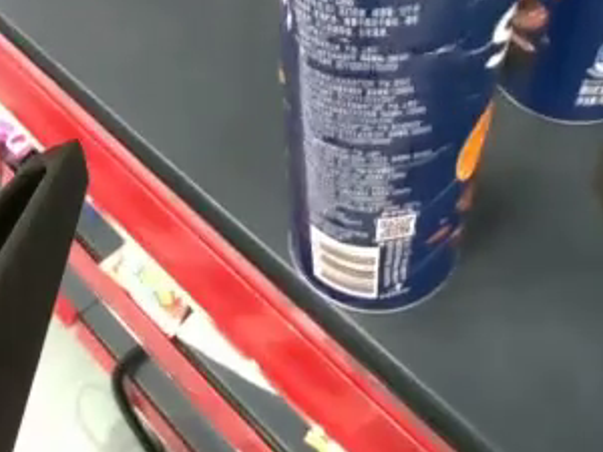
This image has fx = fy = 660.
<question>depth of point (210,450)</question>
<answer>1.069m</answer>
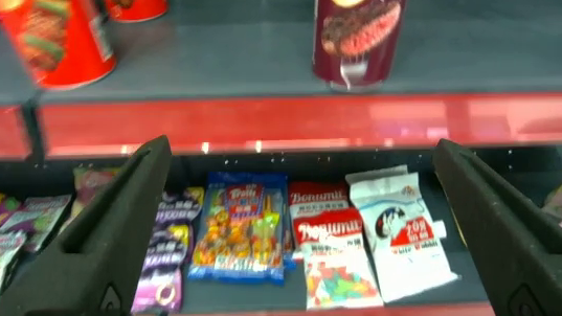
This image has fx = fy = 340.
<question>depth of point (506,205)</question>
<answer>0.094m</answer>
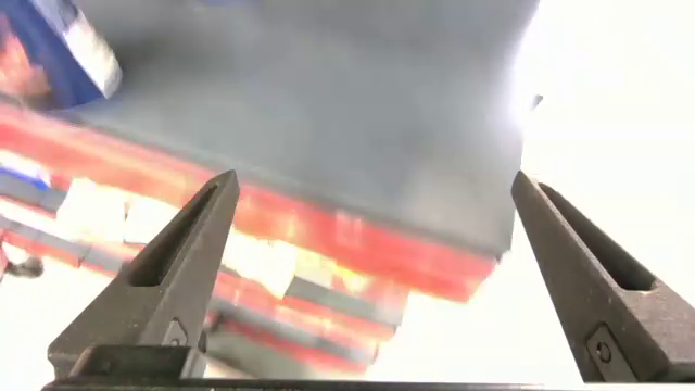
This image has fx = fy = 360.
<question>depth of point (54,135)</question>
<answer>0.215m</answer>
